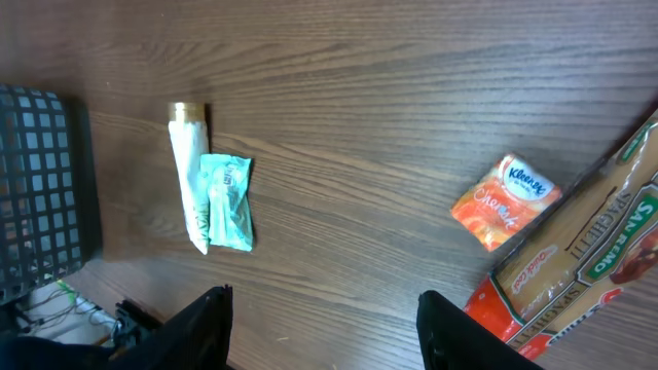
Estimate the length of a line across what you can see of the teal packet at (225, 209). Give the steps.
Real size ≈ 12.4 cm
Opposite edges: (225, 154), (226, 245)
Apparent size = √((226 - 225)² + (245 - 154)²) = 91 px
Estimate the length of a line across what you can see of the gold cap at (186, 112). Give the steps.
Real size ≈ 4.5 cm
Opposite edges: (169, 112), (204, 112)
Apparent size = 204 - 169 = 35 px
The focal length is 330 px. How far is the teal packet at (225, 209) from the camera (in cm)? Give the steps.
Distance from the camera = focal length × real size / apparent size = 330 × 12.4 / 91 = 45.0 cm
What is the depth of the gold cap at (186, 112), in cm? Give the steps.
Distance from the camera = focal length × real size / apparent size = 330 × 4.5 / 35 = 42.4 cm
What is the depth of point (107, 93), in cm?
59.8
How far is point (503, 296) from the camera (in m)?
0.270
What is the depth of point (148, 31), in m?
0.518
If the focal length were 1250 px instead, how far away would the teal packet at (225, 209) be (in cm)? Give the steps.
Distance from the camera = focal length × real size / apparent size = 1250 × 12.4 / 91 = 170.3 cm
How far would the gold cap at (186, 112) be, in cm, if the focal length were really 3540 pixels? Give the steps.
Distance from the camera = focal length × real size / apparent size = 3540 × 4.5 / 35 = 455.1 cm
